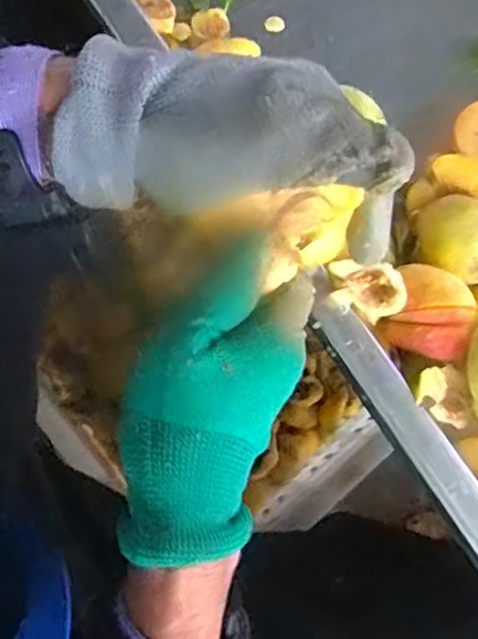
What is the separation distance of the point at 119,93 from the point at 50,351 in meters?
0.41

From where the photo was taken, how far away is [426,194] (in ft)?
1.28

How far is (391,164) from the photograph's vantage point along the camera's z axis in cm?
23.5

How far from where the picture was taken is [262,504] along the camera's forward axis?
574mm

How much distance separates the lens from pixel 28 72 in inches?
9.07

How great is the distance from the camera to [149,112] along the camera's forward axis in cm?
22.7

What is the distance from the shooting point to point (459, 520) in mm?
342

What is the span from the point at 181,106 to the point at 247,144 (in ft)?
0.10

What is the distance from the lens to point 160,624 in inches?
9.35

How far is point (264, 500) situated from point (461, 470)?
0.27 metres

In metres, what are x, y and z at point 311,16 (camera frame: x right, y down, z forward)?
(0.049, -0.210, 0.429)

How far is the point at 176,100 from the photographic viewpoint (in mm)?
227

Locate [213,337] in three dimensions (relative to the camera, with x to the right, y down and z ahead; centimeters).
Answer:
(-1.1, 0.6, 24.9)

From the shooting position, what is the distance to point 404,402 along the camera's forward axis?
1.117 feet

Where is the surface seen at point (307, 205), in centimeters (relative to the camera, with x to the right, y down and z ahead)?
(2.8, -4.9, 26.7)
